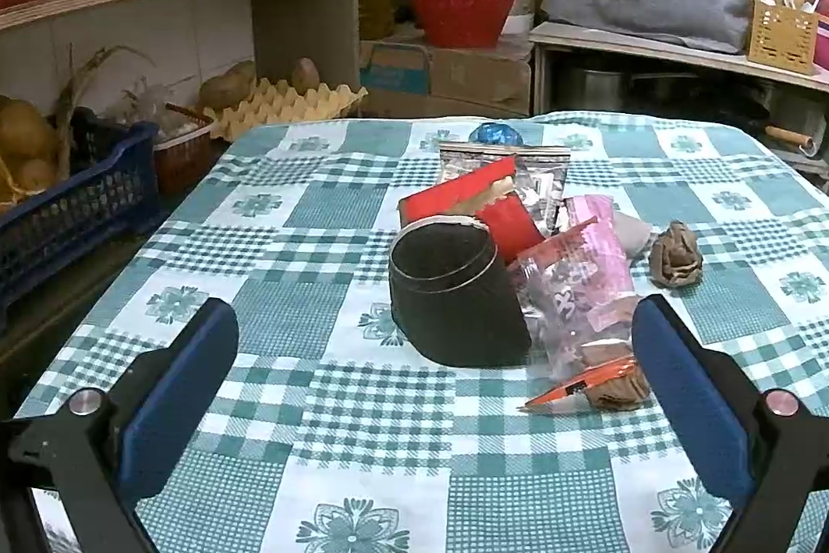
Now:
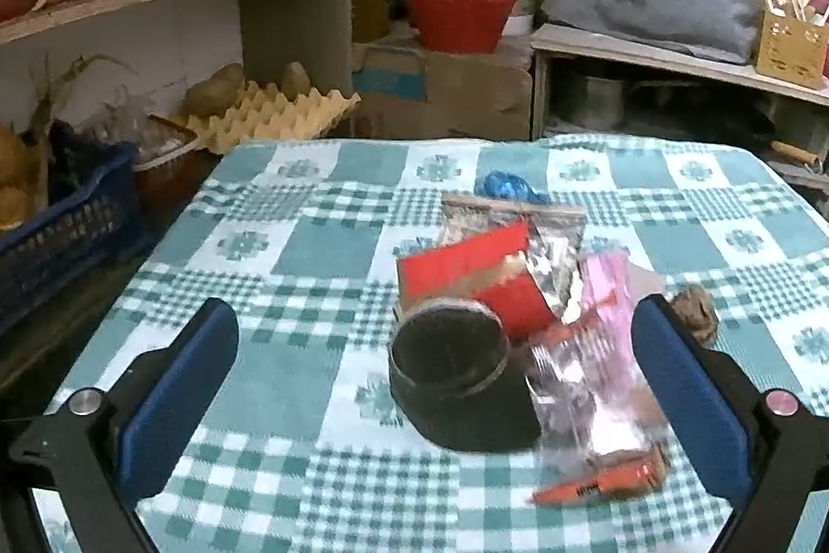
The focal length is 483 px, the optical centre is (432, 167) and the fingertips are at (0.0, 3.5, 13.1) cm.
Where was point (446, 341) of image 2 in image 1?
[438, 247]
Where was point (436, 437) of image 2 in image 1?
[432, 351]
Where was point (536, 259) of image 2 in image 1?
[524, 192]
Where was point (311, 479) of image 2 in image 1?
[315, 390]
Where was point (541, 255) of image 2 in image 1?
[529, 188]
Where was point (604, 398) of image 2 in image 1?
[588, 307]
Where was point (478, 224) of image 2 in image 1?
[472, 166]
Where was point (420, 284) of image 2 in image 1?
[419, 217]
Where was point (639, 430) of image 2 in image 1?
[623, 333]
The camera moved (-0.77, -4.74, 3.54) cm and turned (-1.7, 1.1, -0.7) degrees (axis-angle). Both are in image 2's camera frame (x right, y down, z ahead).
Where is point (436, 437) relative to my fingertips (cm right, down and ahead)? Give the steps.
Same point in image 1: (432, 351)
Lens distortion: too large to triangulate
Estimated depth ≈ 22.7 cm
Right of the camera ≈ 0.2 cm
Down from the camera ≈ 14.3 cm
Offset = (right, down, depth) - fingertips = (0.2, 14.3, 22.7) - (0.0, 3.5, 13.1) = (0.2, 10.8, 9.6) cm
If I closed now, would that point be between the fingertips? no
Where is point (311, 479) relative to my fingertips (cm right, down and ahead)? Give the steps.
Same point in image 1: (315, 390)
Lens distortion: too large to triangulate
Estimated depth ≈ 20.7 cm
Right of the camera ≈ -6.3 cm
Down from the camera ≈ 16.2 cm
Offset = (right, down, depth) - fingertips = (-6.3, 16.2, 20.7) - (0.0, 3.5, 13.1) = (-6.3, 12.7, 7.6) cm
If I closed now, would that point be between the fingertips? no
